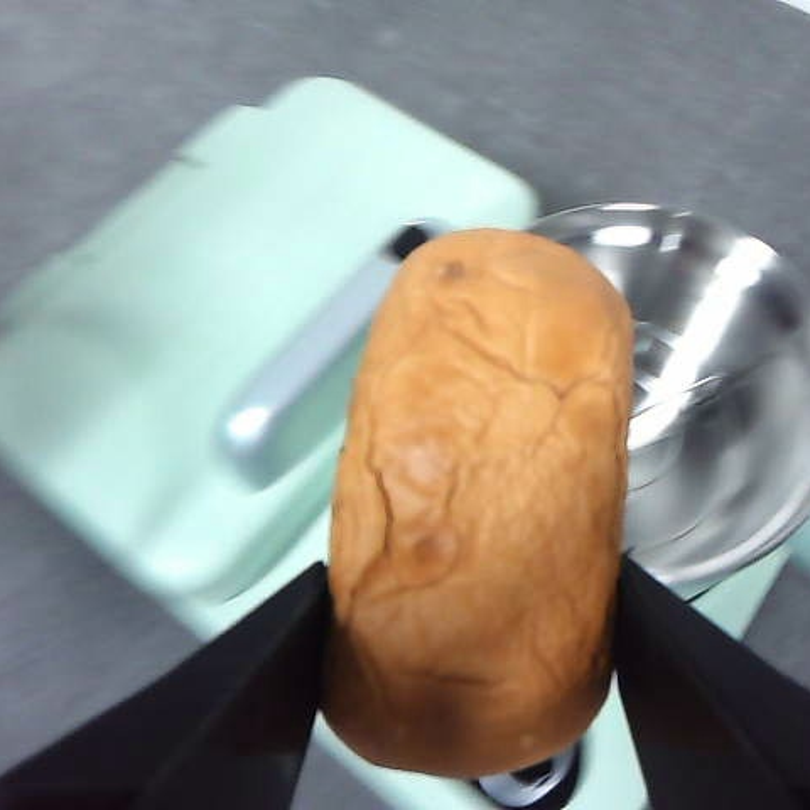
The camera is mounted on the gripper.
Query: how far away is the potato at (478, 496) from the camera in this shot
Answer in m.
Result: Its depth is about 0.103 m.
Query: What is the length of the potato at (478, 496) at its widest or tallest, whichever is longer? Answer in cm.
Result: Estimated 8.5 cm.
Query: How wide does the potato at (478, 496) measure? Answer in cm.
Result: Roughly 4.2 cm.
